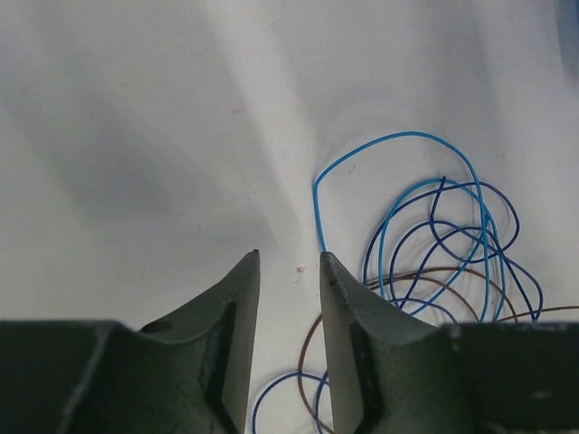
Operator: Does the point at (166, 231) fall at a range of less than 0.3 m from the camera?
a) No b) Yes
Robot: b)
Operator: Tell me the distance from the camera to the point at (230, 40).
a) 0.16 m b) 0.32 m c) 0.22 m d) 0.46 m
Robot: a)
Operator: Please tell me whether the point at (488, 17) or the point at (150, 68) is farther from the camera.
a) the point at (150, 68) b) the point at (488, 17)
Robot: b)
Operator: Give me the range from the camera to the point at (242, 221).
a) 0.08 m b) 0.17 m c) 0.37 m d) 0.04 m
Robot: b)
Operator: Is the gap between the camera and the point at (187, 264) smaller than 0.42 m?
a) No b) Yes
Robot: b)
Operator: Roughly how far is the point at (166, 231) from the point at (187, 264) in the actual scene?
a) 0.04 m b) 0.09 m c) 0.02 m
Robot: c)
